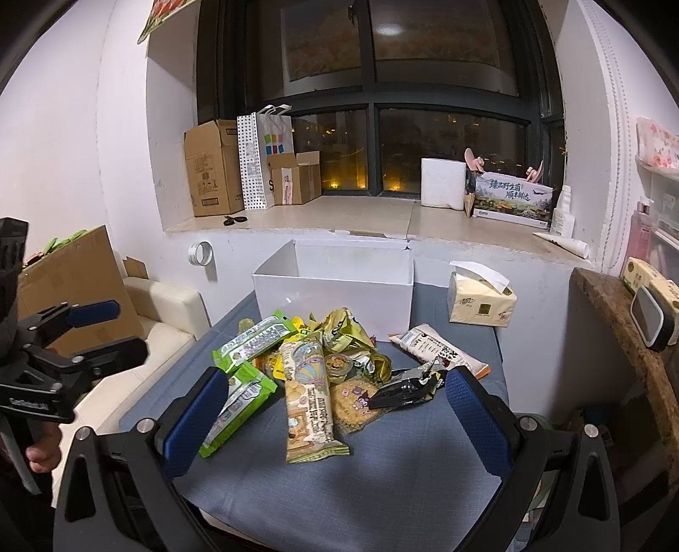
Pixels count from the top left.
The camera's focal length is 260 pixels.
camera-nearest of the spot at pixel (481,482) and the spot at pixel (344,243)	spot at pixel (481,482)
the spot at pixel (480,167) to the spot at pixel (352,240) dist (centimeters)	67.2
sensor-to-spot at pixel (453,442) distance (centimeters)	27.3
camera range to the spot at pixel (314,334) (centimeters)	37.9
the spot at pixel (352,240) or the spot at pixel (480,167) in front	spot at pixel (352,240)
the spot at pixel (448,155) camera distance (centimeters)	90.4
